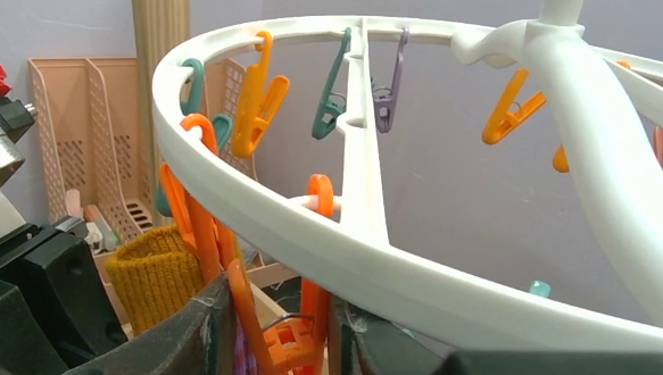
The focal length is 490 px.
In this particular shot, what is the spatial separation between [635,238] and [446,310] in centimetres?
6.1

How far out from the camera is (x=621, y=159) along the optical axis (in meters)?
0.146

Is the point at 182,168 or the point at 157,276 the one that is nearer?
the point at 182,168

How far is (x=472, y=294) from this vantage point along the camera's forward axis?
91 mm

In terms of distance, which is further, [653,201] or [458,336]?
[653,201]

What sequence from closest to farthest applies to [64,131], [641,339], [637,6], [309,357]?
1. [641,339]
2. [309,357]
3. [637,6]
4. [64,131]

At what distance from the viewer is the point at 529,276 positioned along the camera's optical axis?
0.589 m

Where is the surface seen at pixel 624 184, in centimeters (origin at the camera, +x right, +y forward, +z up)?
(7.9, 13.7, 0.1)

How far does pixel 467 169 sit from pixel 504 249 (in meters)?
0.109

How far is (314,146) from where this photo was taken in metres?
0.862

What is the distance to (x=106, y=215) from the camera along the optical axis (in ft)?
2.722

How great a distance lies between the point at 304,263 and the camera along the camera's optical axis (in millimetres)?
108

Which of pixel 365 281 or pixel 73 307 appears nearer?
pixel 365 281

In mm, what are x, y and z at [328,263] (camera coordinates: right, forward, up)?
(-1, 105, -16)

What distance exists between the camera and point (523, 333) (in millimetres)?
88

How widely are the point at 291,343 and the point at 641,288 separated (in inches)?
3.36

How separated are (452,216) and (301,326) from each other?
1.845 feet

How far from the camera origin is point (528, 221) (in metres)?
0.584

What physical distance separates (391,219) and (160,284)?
1.964ft

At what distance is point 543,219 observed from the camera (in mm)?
570

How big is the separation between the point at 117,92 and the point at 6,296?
0.712m

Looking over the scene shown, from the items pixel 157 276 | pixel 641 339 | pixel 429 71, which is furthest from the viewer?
pixel 429 71

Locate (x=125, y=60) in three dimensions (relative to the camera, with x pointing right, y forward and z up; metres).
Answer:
(-0.330, 0.788, 0.202)
